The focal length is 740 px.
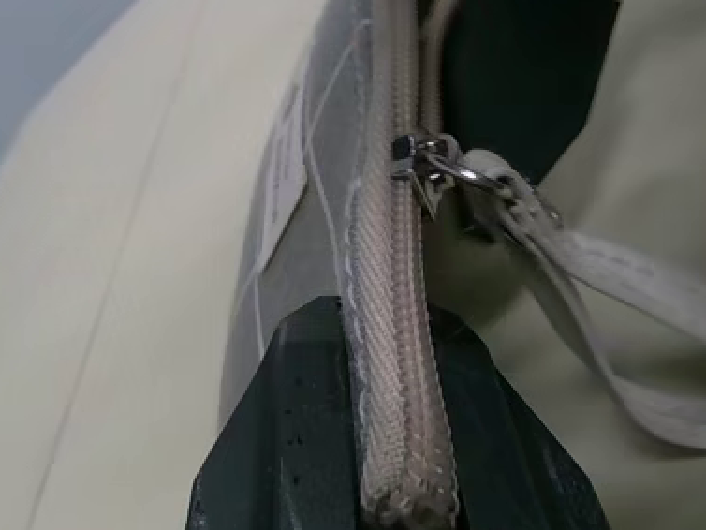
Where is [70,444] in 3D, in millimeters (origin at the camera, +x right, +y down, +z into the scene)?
(-115, 73, 292)

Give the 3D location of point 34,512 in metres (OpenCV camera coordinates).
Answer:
(-0.126, 0.099, 0.283)

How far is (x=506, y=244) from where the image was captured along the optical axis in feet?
0.313

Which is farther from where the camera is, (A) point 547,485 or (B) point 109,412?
(B) point 109,412

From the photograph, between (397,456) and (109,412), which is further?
(109,412)

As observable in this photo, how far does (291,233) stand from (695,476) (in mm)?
74

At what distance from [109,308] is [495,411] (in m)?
0.300

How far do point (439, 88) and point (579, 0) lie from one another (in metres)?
0.037

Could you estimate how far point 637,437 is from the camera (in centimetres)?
12.0

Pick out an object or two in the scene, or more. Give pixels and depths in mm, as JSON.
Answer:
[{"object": "metal zipper slider", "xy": [426, 163], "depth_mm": 84}]

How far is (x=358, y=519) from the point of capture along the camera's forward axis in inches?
2.35

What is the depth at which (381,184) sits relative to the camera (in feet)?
0.268

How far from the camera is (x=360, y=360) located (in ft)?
0.229

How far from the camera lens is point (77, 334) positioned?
351 millimetres

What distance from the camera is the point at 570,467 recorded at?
67 mm

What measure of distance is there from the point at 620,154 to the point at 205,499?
0.130 meters

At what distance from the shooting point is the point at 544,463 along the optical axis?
66 millimetres
